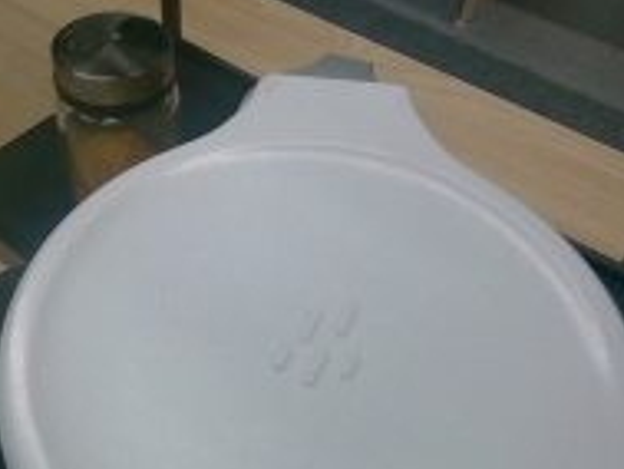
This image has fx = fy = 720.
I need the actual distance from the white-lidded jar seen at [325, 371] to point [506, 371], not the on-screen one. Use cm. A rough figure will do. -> approx 2 centimetres
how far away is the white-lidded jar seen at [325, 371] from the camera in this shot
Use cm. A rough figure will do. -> It's roughly 7 centimetres from the lens.
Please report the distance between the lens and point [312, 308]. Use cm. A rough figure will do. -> The camera is 8 centimetres from point [312, 308].
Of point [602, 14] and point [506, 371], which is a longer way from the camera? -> point [602, 14]
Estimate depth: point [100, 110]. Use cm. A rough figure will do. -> Maybe 32 centimetres.
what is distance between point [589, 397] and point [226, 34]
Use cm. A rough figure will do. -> I get 52 centimetres.
